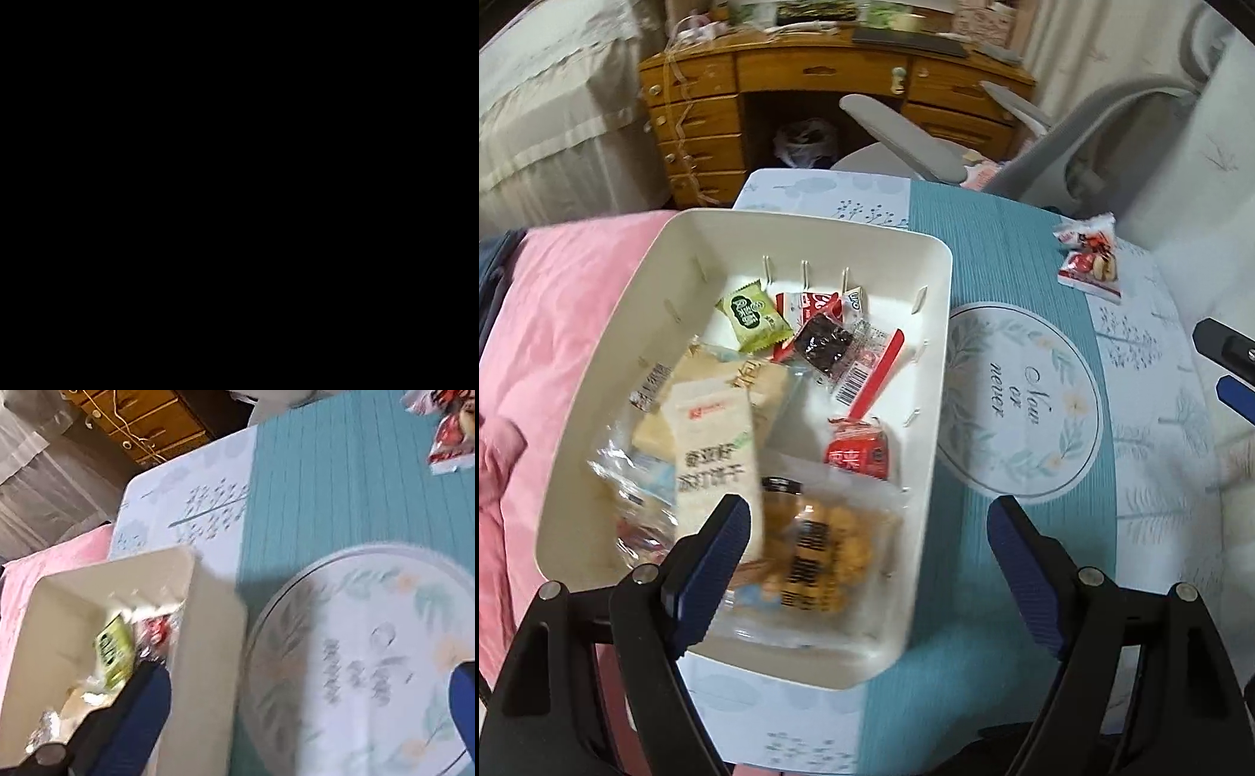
**how far past the round printed mat at (379, 678) is the spot at (243, 589), depth-wise
(Unit: m)**
~0.103 metres

**Any idea how far the round printed mat at (379, 678) is from the spot at (206, 409), in m?**
~1.250 metres

**Camera distance of the spot at (234, 639), in m?**
~0.344 metres

**I'm wondering how far the spot at (277, 759) is from the spot at (243, 589). (Unit: m)**
~0.154 metres

**Estimate how far from the lens the spot at (421, 741) is. (Unit: m)**
~0.250 metres

**Compare the depth of the spot at (277, 759) and the spot at (78, 396). Which is farther?**
The spot at (78, 396)

**For this photo, is the spot at (206, 409) or the spot at (200, 463) closer to the camera?**
The spot at (200, 463)

**Can you measure the spot at (200, 463) to the spot at (421, 741), in m?**
~0.399 metres

